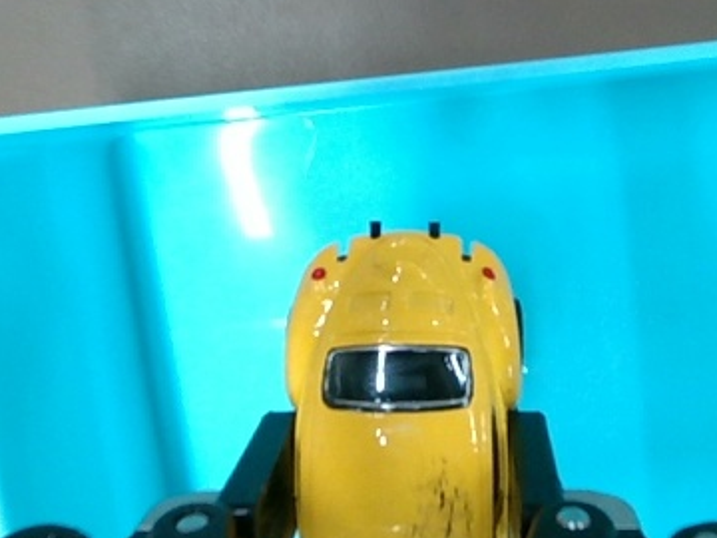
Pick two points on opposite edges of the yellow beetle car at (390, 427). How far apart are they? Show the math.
Actual size ≈ 3.8 cm
Opposite edges: (295, 427), (506, 427)
Size in pixels = 506 - 295 = 211 px
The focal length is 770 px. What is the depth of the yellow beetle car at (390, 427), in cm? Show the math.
Distance from the camera = focal length * actual size / size in pixels = 770 * 3.8 / 211 = 13.9 cm
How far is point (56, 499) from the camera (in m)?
0.225
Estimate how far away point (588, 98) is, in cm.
29.9
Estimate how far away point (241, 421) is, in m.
0.300
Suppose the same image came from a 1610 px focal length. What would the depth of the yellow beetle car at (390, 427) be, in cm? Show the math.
Distance from the camera = focal length * actual size / size in pixels = 1610 * 3.8 / 211 = 29.0 cm
